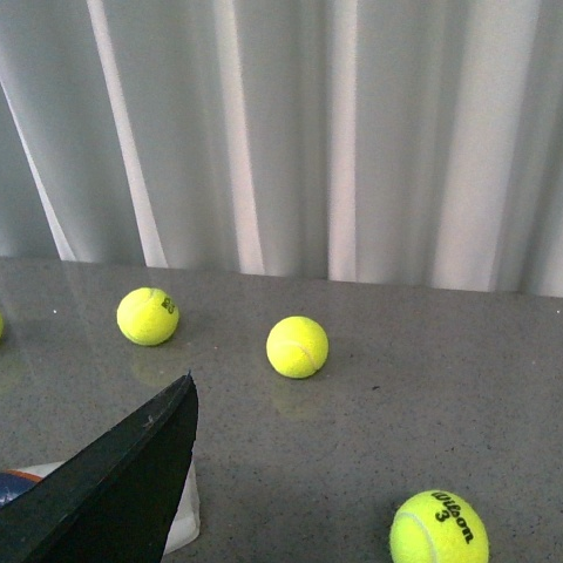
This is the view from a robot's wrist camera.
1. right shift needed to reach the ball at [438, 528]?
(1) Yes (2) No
1
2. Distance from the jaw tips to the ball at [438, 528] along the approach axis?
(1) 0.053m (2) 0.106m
2
